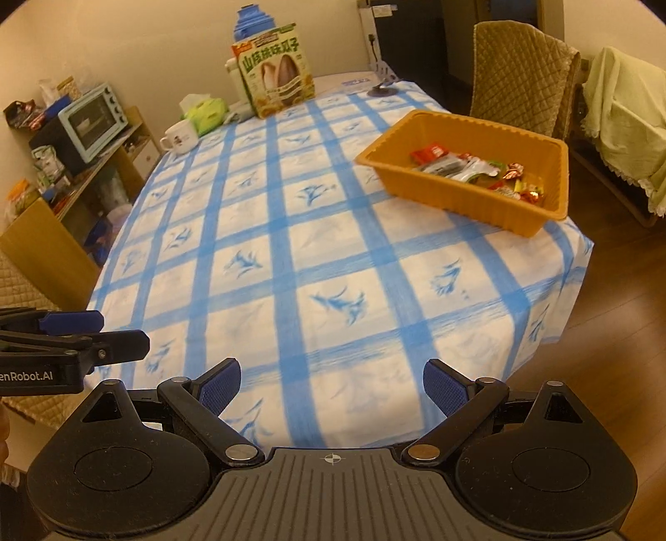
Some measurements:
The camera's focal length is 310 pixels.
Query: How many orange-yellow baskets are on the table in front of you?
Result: Just one.
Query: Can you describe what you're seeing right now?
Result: Your gripper is open in front of a table covered with a blue-and-white checked cloth, holding a yellow-orange basket of wrapped snacks, a white mug and a large bag at the far end, with a quilted chair behind it and a shelf with a small oven to the left.
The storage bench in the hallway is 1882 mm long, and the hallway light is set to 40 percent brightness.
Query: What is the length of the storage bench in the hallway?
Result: The storage bench in the hallway is 1882 mm long.
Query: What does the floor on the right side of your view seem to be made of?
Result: It seems to be made of dark brown wood or wood-look planks.
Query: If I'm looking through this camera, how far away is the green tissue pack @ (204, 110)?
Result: Roughly 80.2 centimeters.
